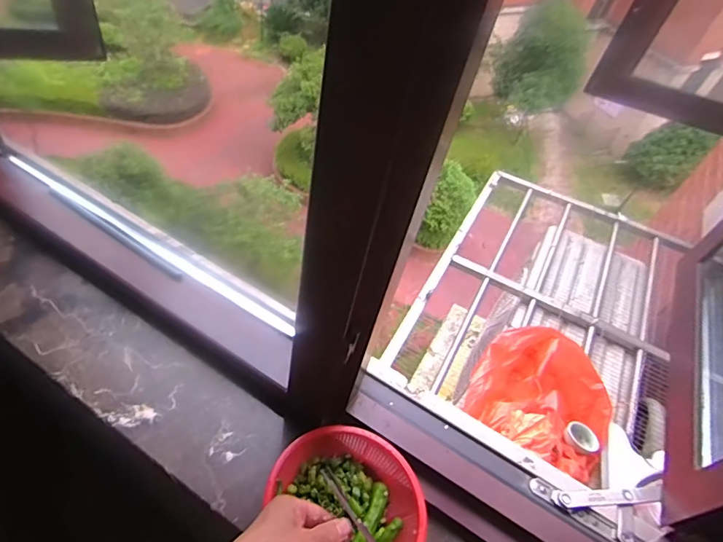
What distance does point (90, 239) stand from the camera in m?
0.693

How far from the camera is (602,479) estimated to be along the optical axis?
89.2 cm

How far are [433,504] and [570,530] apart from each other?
153mm

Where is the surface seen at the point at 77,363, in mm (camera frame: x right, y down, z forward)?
(-392, 127, 595)

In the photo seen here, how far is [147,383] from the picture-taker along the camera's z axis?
597mm

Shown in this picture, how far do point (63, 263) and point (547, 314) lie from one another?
1.054m

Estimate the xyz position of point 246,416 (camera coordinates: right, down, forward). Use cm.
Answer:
(-15.3, 19.2, 59.5)

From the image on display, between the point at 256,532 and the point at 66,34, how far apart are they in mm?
1176

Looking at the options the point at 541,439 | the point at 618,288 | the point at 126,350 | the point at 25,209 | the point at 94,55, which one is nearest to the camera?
the point at 126,350

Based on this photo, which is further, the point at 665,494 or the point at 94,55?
the point at 94,55

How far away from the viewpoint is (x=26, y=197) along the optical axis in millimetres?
721

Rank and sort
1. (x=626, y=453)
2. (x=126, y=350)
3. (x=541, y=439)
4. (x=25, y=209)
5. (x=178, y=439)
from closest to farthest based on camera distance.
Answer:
(x=178, y=439)
(x=126, y=350)
(x=25, y=209)
(x=541, y=439)
(x=626, y=453)

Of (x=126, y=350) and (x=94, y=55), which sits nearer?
(x=126, y=350)

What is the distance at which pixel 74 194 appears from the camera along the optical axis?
744 mm

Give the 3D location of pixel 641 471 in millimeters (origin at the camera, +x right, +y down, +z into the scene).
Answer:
(485, 352, 862)

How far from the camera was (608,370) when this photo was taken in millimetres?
1122

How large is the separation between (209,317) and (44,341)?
0.774 feet

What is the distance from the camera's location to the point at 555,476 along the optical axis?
68.9 cm

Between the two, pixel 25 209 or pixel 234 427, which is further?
pixel 25 209

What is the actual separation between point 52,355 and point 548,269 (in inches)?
46.18

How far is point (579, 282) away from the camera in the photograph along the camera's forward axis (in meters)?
1.296

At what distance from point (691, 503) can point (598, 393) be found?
0.446 metres

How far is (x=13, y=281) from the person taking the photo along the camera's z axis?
0.655 metres
